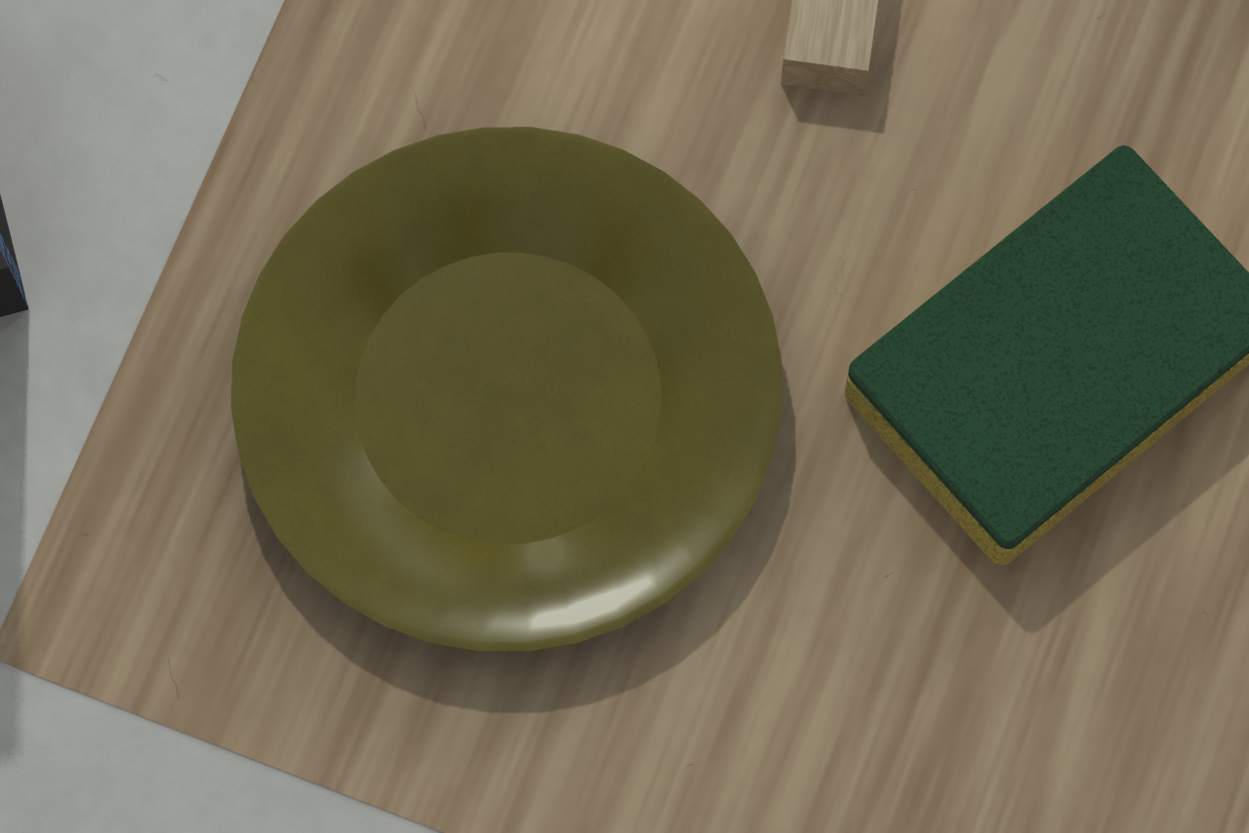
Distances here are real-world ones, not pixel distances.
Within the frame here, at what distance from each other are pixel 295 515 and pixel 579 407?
8.8 centimetres

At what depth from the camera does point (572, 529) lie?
1041 millimetres

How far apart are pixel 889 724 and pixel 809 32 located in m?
0.204

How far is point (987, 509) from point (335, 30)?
245mm

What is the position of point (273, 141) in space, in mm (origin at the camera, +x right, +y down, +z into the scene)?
(-104, -81, 1080)

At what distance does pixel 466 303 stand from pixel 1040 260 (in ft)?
0.544

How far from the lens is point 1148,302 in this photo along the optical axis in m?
1.039

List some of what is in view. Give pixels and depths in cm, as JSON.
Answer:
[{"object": "plate", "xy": [506, 388], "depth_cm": 105.3}]

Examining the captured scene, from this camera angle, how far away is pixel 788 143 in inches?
42.51

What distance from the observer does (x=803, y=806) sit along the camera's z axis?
102.1 cm

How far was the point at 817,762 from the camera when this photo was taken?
1025mm

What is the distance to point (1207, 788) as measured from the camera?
40.26 inches

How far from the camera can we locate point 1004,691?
40.58 inches

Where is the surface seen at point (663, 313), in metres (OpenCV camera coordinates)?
(0.011, -0.030, 1.056)

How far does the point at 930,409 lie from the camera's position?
102.9cm
